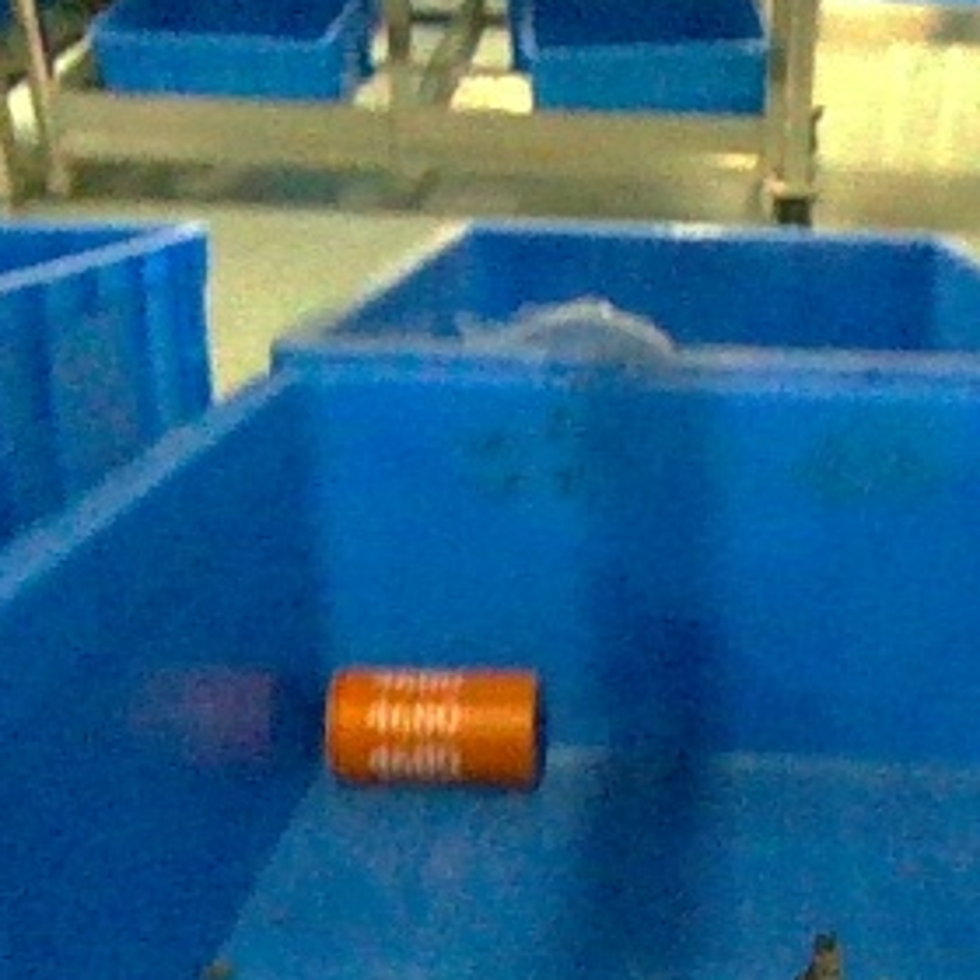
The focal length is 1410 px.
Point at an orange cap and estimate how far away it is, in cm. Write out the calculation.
Location: (400, 722)
Endpoints: (327, 728), (540, 728)
Apparent size = 540 - 327 = 213 px
Real size ~ 8.1 cm
Depth = focal length * real size / apparent size = 1410 * 8.1 / 213 = 53.6 cm
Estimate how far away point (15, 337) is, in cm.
69.9
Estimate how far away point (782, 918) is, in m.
0.483
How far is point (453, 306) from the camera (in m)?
0.825
